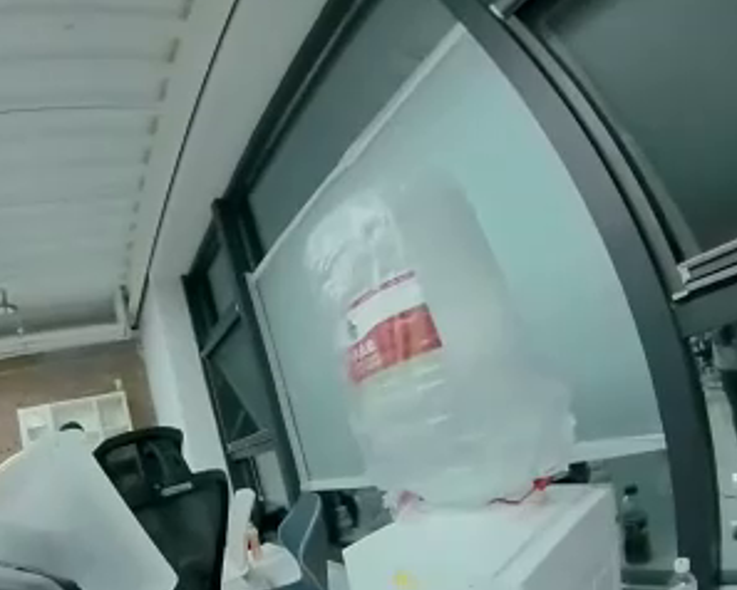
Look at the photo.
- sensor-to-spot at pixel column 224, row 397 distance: 254 centimeters
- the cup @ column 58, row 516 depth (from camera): 8 centimeters
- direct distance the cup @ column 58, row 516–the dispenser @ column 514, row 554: 41 centimeters
